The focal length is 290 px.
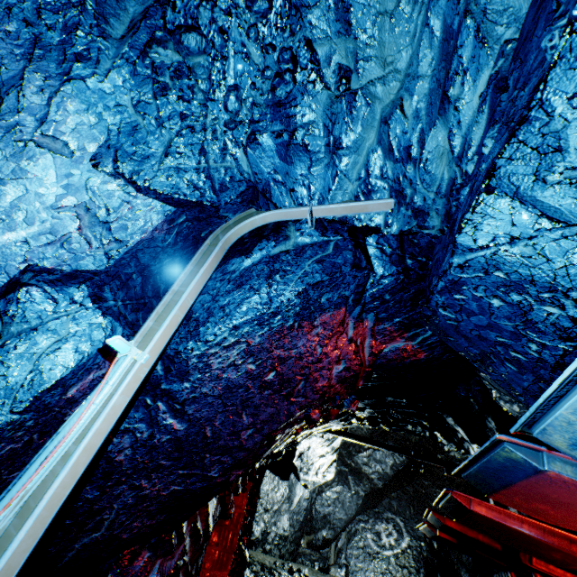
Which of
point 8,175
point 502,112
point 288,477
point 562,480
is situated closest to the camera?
point 502,112

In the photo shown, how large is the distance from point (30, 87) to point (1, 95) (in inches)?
6.9

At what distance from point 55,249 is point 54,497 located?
5.61 feet

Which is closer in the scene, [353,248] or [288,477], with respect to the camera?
[353,248]

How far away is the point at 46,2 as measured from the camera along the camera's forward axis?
6.12ft

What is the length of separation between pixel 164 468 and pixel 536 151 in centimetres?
361

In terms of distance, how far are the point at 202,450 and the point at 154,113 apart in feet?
10.1

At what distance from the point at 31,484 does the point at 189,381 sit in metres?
1.16

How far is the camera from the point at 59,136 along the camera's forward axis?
2.09 metres

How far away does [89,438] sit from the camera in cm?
169

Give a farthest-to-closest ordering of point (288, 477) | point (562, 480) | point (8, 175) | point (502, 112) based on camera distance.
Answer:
1. point (288, 477)
2. point (562, 480)
3. point (8, 175)
4. point (502, 112)

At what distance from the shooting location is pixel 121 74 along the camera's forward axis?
85.0 inches

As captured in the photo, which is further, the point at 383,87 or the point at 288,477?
the point at 288,477

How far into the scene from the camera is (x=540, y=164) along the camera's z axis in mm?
1242

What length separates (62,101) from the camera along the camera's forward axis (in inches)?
80.1

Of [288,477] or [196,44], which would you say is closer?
[196,44]

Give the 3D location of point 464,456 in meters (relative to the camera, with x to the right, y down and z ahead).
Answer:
(7.02, 6.69, 11.48)

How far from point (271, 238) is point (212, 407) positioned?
172cm

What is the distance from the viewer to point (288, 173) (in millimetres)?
2678

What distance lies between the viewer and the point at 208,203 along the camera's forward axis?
268cm

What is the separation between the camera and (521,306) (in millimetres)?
1579

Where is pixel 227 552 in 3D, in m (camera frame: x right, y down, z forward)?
(-1.10, 4.77, 5.22)

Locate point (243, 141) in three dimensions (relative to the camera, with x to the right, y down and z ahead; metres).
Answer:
(-0.41, -1.34, 2.62)
